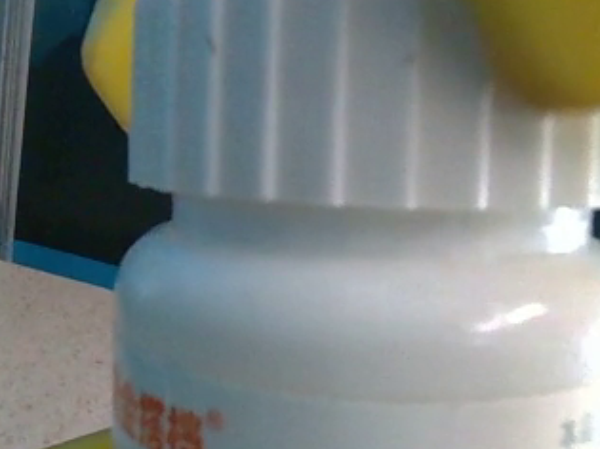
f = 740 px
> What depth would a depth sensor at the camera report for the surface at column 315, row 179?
4.2 centimetres
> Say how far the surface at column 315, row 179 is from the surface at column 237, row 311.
0.9 centimetres
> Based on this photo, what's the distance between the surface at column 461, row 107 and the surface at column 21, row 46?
71.6 centimetres
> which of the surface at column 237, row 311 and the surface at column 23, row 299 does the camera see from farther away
The surface at column 23, row 299
